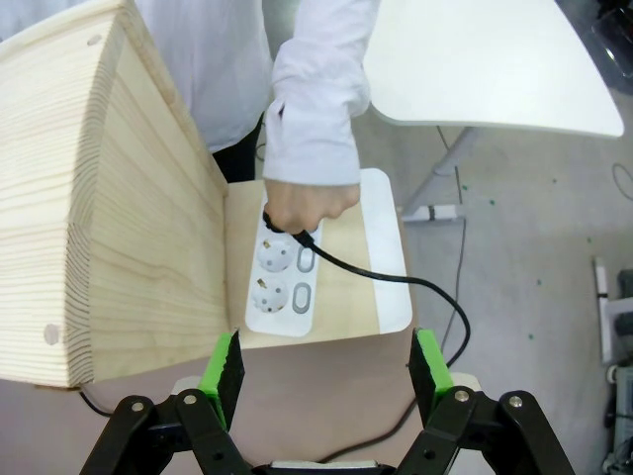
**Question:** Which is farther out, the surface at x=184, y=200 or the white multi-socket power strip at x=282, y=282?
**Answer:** The white multi-socket power strip at x=282, y=282

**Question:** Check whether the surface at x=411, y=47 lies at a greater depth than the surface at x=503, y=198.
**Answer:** No

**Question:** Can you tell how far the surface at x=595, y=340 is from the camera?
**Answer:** About 51.1 inches

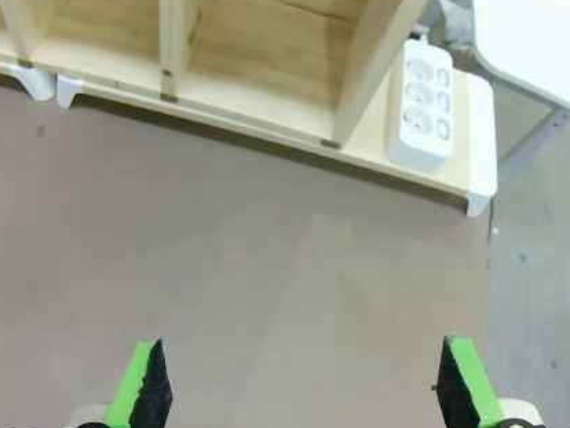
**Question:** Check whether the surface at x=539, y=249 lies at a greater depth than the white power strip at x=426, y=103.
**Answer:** Yes

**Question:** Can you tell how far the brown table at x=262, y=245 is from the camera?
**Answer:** About 21.9 inches

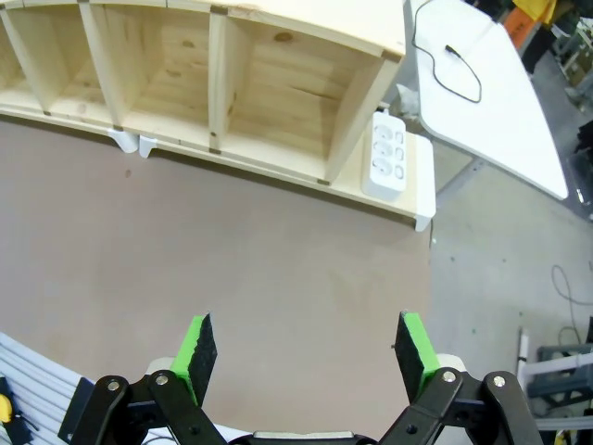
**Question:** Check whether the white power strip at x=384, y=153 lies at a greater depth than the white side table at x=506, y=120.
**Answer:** No

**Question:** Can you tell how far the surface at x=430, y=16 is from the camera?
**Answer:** About 43.2 inches

